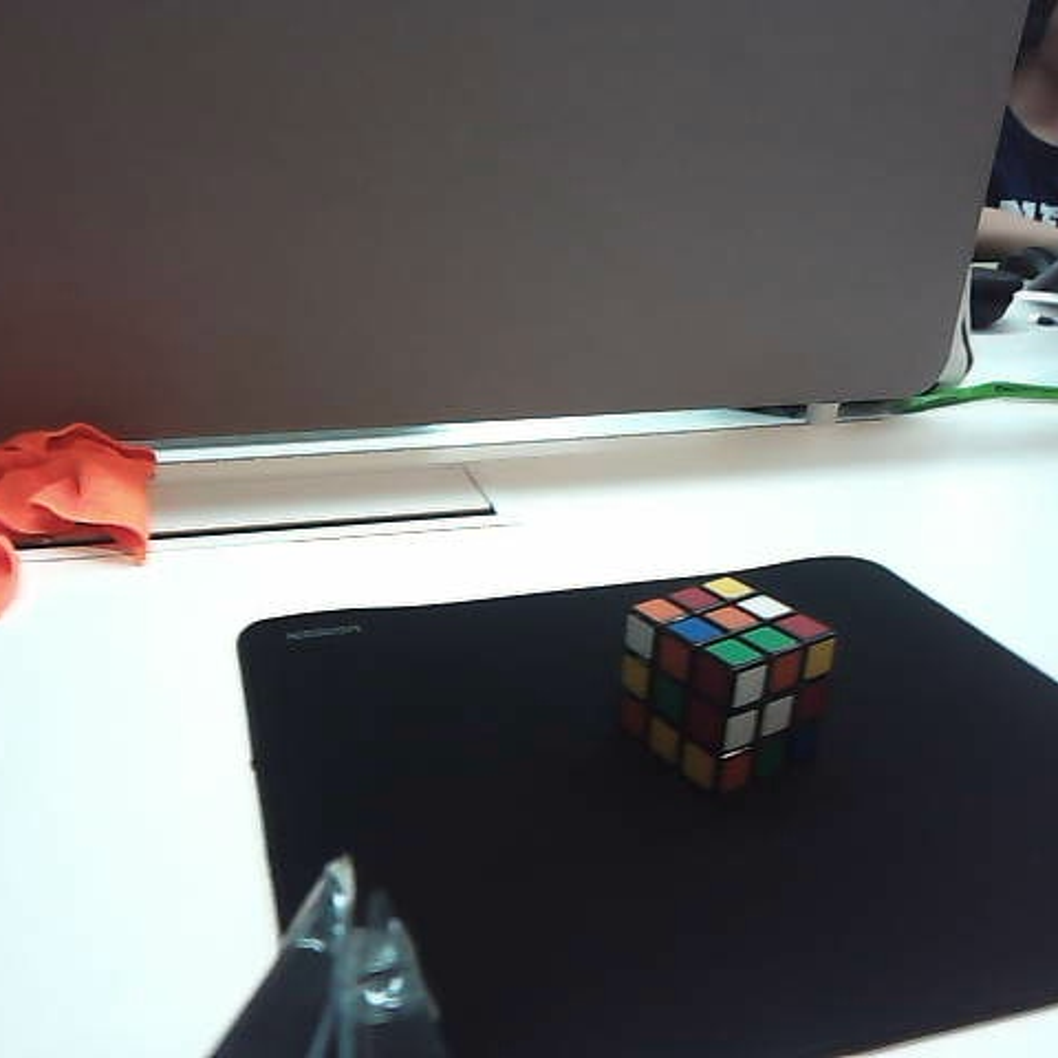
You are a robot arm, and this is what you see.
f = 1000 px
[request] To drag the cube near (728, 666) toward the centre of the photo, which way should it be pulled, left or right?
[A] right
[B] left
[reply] [B]
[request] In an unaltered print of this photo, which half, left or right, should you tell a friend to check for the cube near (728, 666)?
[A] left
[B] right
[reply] [B]
